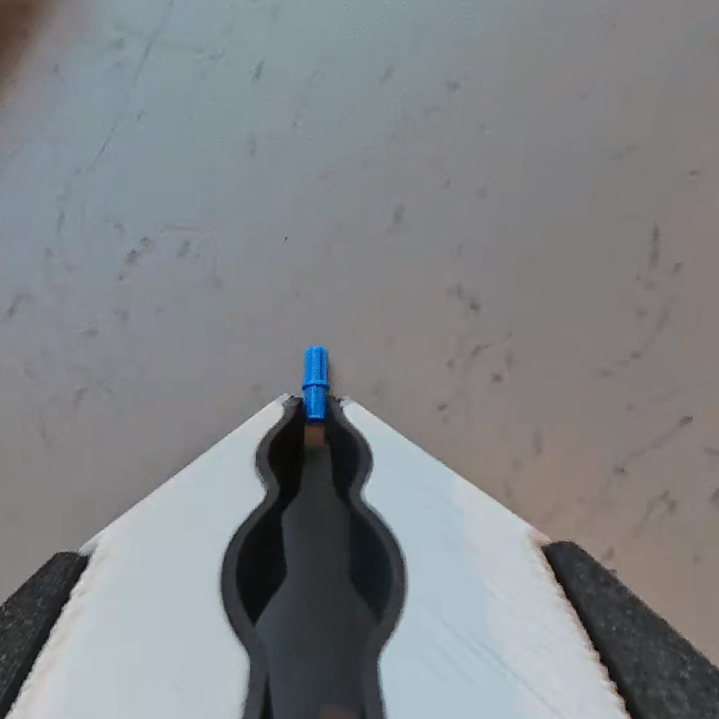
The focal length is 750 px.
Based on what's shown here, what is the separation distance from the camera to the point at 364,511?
0.10 m

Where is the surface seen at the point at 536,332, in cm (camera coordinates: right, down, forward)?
(3.6, -0.4, 16.0)

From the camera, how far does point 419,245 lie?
6.55 inches

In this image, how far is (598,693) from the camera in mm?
73

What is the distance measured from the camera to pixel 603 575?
0.299 ft

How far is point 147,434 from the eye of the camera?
154 mm

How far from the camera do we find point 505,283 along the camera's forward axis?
0.16 metres

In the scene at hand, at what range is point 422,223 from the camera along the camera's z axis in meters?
0.17

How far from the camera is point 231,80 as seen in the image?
7.03 inches

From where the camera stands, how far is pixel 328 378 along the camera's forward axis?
154 millimetres
